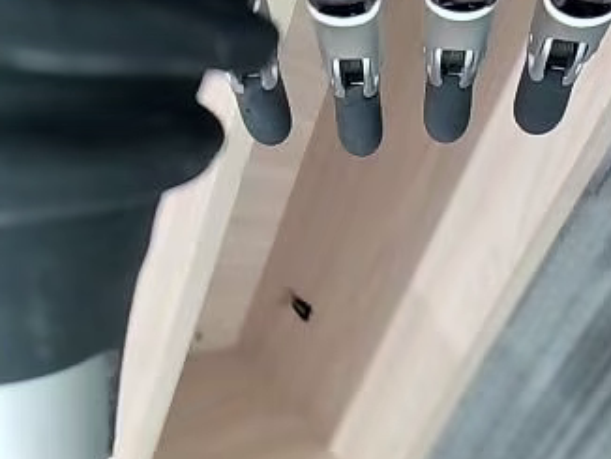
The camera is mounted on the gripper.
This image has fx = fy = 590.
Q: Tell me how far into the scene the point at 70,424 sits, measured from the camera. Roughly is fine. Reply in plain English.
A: It's 3 inches away.
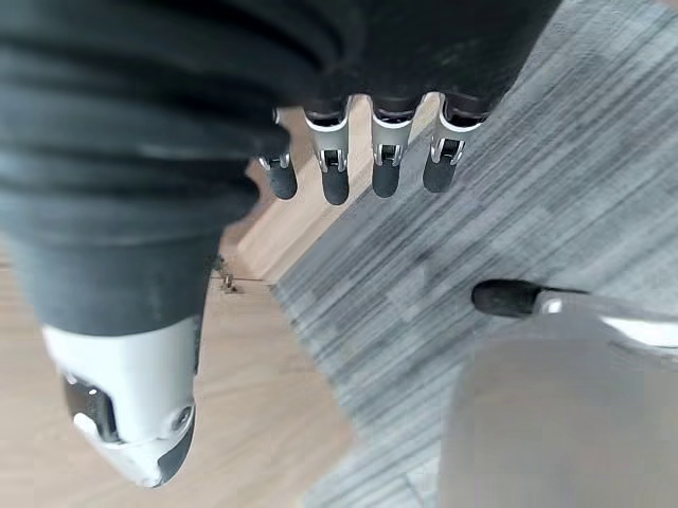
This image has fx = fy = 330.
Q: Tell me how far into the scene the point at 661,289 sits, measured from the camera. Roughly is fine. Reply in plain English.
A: It's 19 inches away.
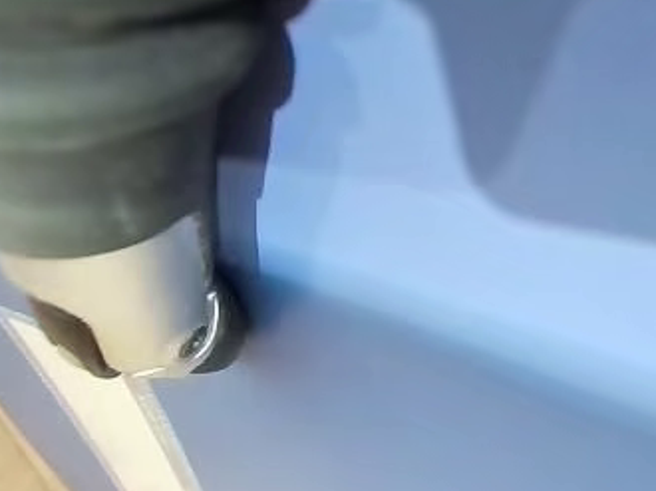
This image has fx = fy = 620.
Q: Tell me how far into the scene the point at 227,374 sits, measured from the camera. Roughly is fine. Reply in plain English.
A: It's 5 inches away.
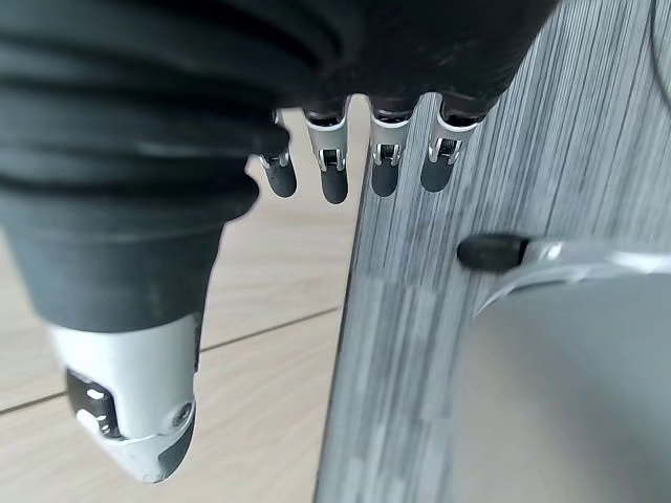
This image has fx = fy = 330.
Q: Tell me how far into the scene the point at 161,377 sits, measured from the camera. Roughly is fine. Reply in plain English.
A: It's 3 inches away.
